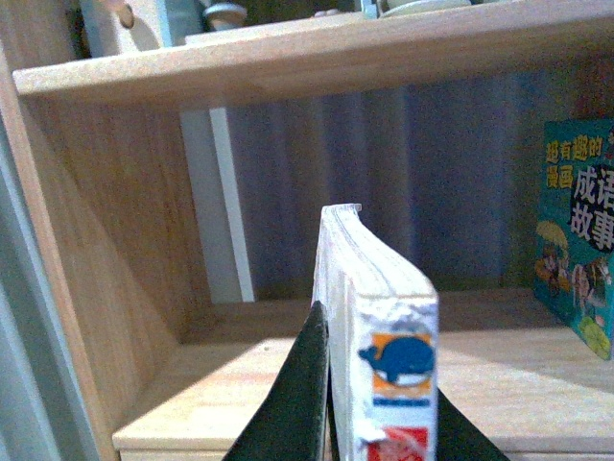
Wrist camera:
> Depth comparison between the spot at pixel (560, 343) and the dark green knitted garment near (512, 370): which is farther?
The camera can't see the dark green knitted garment from here.
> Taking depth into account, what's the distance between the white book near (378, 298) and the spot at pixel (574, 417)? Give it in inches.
15.2 in
